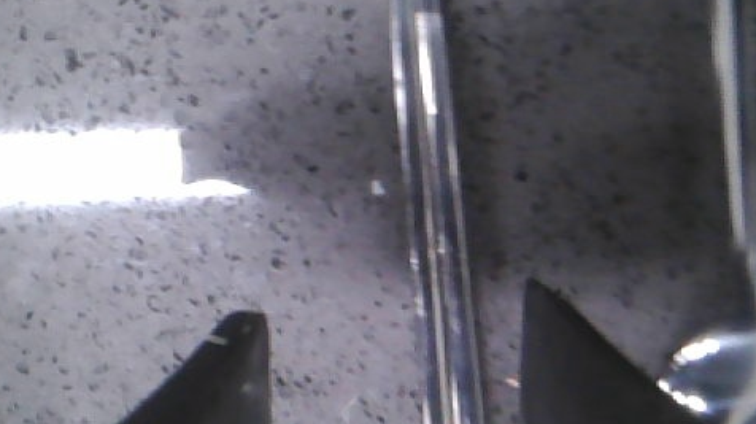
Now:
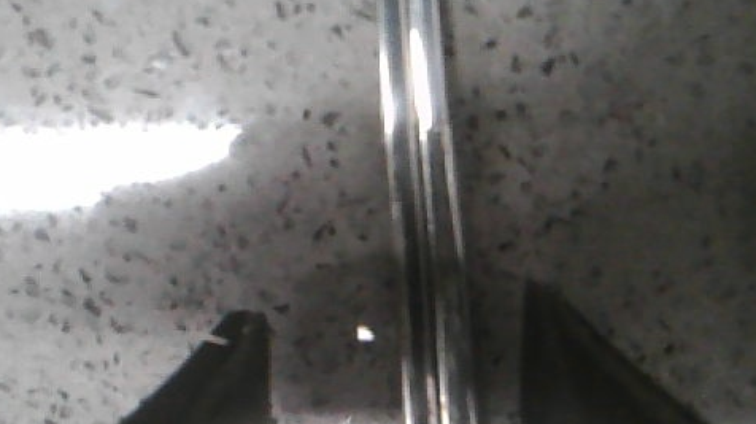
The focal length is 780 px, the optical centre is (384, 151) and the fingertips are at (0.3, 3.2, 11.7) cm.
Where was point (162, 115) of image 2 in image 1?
[218, 11]
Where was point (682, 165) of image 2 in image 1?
[621, 49]
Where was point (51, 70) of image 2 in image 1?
out of view
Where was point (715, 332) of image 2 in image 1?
[653, 185]
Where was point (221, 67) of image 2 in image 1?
out of view
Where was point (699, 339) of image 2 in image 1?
[640, 189]
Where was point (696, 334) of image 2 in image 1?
[638, 185]
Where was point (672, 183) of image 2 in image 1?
[613, 64]
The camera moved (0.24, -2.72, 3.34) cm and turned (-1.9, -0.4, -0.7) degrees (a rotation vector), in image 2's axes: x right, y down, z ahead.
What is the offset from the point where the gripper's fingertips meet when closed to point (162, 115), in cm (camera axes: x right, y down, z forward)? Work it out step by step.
In image 1: (218, 11)
Lens distortion: small
Corrected for the turn = (218, 11) rotated by (1.9, 0.4, 0.7) degrees = (225, -18)
Shift in y = -18 − 115 = -133 px
Pixels from centre = -18 − 151 = -169 px
Depth = (focal length × move down − pixels from centre × move ahead) ÷ shift = (780 × (-2.72) − (-169) × 3.34) ÷ (-133) = (-2121.6 − (-564.46)) ÷ (-133) = -1557.14 ÷ (-133) = 11.7 cm
Right of the camera = (x − centre x) × depth ÷ focal length = (162 − 384) × 11.7 ÷ 780 = -3.3 cm
Down from the camera = (y − centre y) × depth ÷ focal length = (115 − 151) × 11.7 ÷ 780 = -0.5 cm
From the fingertips = (right, down, depth) − fingertips = (-3.3, -0.5, 11.7) − (0.3, 3.2, 11.7) = (-3.6, -3.7, 0.0) cm
Between the fingers? no
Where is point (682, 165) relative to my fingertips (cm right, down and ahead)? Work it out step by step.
In image 1: (621, 49)
Lens distortion: small
Corrected for the turn = (621, 49) rotated by (1.9, 0.4, 0.7) degrees = (630, 25)
Shift in y = 25 − 165 = -140 px
Pixels from centre = 25 − 151 = -126 px
Depth = (focal length × move down − pixels from centre × move ahead) ÷ shift = (780 × (-2.72) − (-126) × 3.34) ÷ (-140) = (-2121.6 − (-420.84)) ÷ (-140) = -1700.76 ÷ (-140) = 12.1 cm
Right of the camera = (x − centre x) × depth ÷ focal length = (682 − 384) × 12.1 ÷ 780 = 4.6 cm
Down from the camera = (y − centre y) × depth ÷ focal length = (165 − 151) × 12.1 ÷ 780 = 0.2 cm
From the fingertips = (right, down, depth) − fingertips = (4.6, 0.2, 12.1) − (0.3, 3.2, 11.7) = (4.3, -3.0, 0.4) cm
Between the fingers? no
